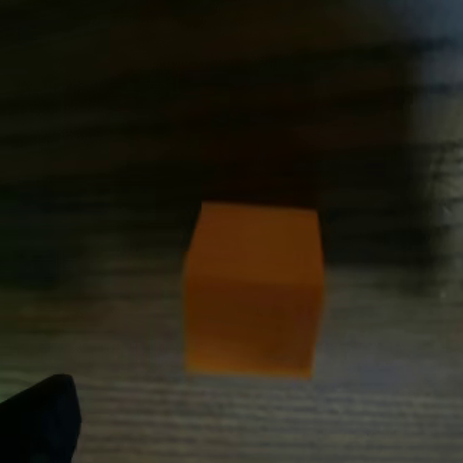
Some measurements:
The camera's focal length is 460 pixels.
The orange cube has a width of 2.4 cm.
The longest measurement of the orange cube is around 3.5 cm.
